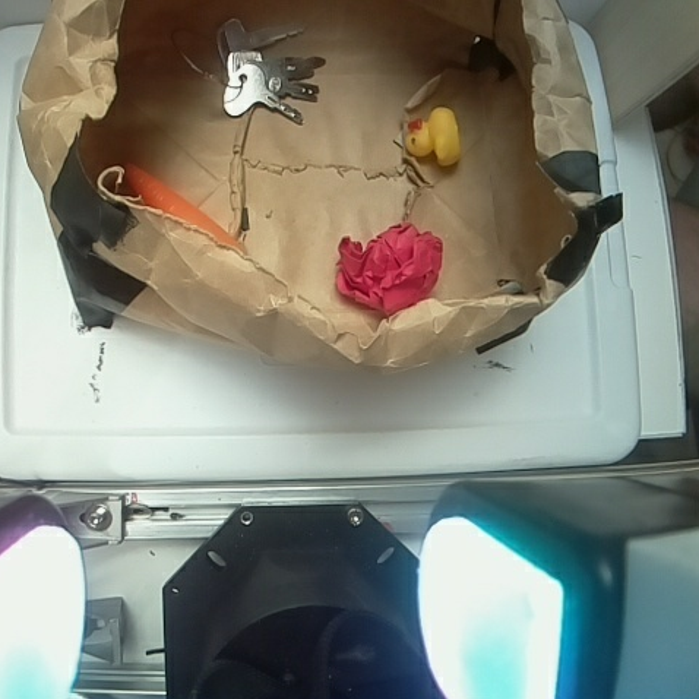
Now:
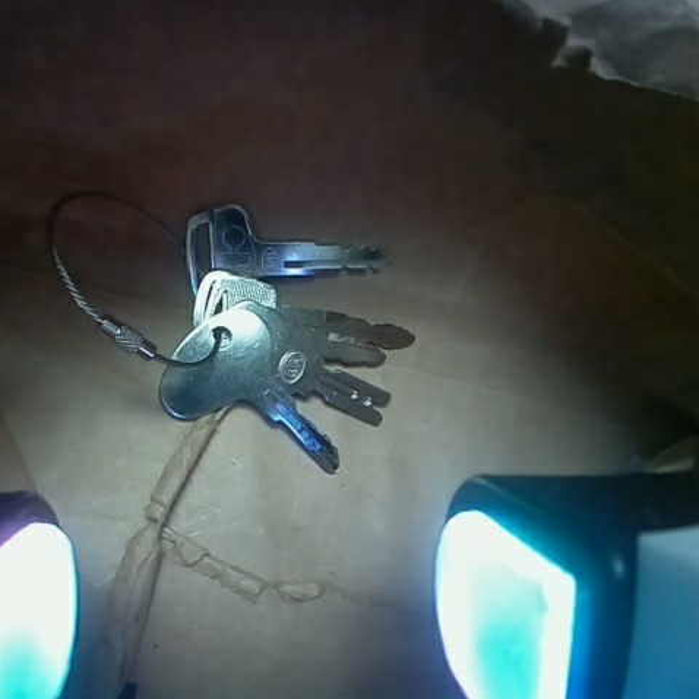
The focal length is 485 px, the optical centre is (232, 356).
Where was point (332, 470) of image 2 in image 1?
[301, 123]
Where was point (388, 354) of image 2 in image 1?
[315, 70]
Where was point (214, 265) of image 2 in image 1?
[231, 49]
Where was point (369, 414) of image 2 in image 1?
[311, 97]
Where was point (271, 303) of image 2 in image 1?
[260, 59]
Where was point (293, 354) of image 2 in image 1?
[274, 79]
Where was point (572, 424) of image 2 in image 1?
[403, 81]
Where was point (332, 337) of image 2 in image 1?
[289, 68]
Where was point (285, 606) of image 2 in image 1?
[293, 173]
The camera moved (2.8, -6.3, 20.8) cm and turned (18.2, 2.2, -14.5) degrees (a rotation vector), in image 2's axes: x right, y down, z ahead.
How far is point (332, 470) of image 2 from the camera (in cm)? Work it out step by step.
In image 1: (301, 123)
Lens distortion: small
Without the rotation = (301, 123) rotated by (-18.2, -2.2, 14.5) degrees = (310, 311)
Disparity in y = 311 - 470 = -159 px
Pixels from centre = 311 - 356 = -45 px
Depth = (focal length * move down - pixels from centre * move ahead) / disparity = (485 * (-6.3) - (-45) * 20.8) / (-159) = (-3055.5 - (-936)) / (-159) = -2119.5 / (-159) = 13.3 cm
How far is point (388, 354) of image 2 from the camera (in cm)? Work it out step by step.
In image 1: (315, 70)
Lens distortion: too large to triangulate
Depth by eye: about 13.8 cm
